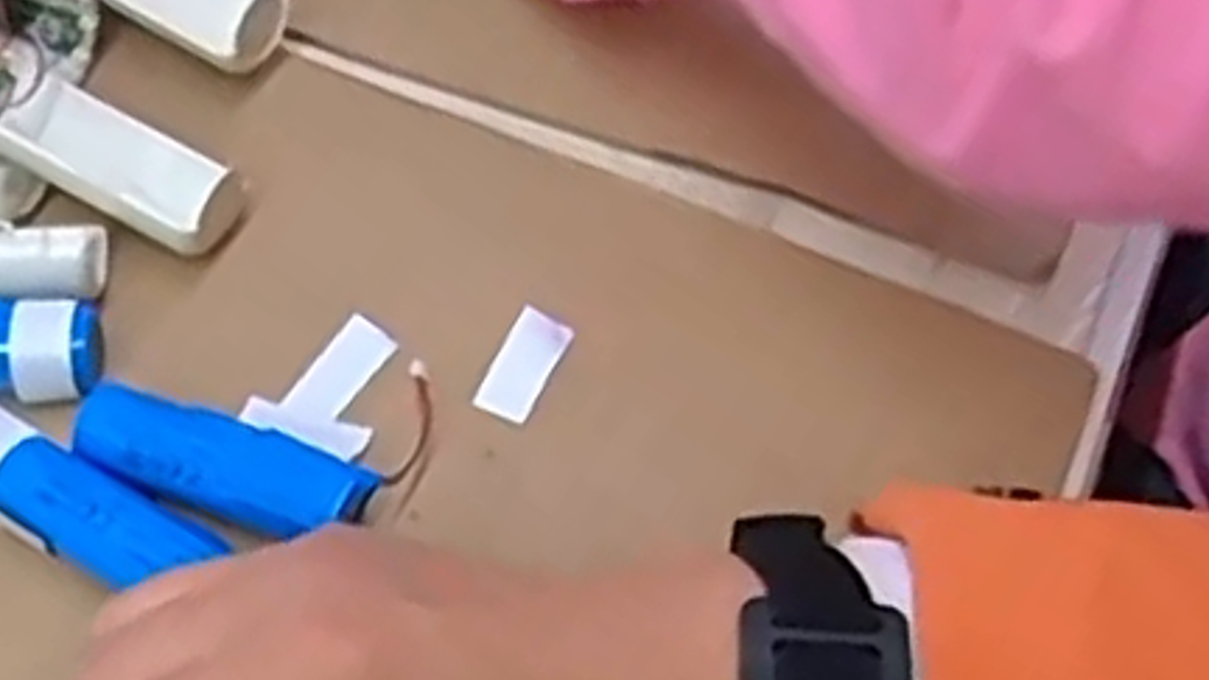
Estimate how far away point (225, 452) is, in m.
0.41
